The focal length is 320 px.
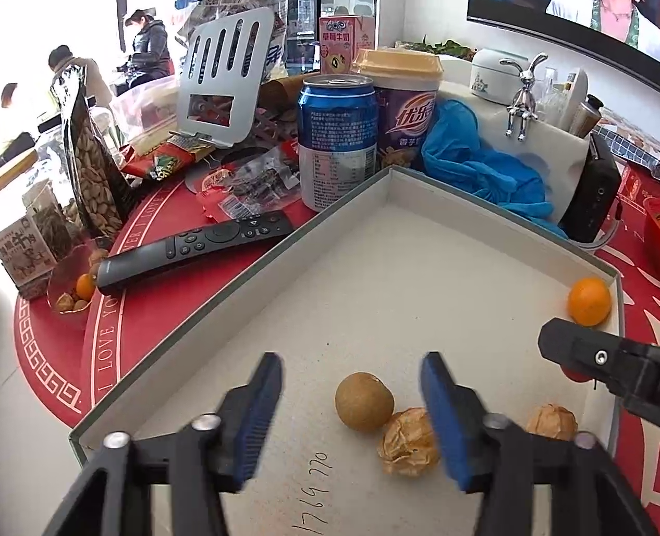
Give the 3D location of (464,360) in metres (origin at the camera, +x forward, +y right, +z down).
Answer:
(0.163, 0.075, 0.052)

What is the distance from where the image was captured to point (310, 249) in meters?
0.209

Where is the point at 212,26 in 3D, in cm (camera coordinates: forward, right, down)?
(25.4, -13.0, -25.9)

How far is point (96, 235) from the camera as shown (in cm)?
32.9

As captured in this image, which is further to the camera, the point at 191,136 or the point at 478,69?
the point at 191,136

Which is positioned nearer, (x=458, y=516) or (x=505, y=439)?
(x=505, y=439)

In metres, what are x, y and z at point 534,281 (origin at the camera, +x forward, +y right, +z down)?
(0.206, 0.153, 0.009)

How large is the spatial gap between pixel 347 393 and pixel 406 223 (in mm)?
165

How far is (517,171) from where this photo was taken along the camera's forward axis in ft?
0.794

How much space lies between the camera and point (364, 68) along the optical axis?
222 mm

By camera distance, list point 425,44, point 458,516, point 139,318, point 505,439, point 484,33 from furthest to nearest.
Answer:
point 425,44 > point 484,33 > point 139,318 > point 458,516 > point 505,439

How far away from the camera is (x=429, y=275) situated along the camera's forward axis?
8.36 inches

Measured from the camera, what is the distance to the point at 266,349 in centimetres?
17.2

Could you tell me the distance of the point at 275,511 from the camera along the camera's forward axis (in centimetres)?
10.9

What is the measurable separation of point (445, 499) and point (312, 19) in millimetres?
2417

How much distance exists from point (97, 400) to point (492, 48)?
2.098m

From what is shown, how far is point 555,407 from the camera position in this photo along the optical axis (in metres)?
0.116

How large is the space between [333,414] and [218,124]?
273 mm

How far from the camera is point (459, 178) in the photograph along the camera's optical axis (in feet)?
0.830

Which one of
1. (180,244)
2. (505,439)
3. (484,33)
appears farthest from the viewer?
(484,33)

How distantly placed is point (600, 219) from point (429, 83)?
20.0 centimetres

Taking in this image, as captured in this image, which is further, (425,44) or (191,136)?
(425,44)

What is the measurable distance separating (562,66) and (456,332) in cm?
189.7
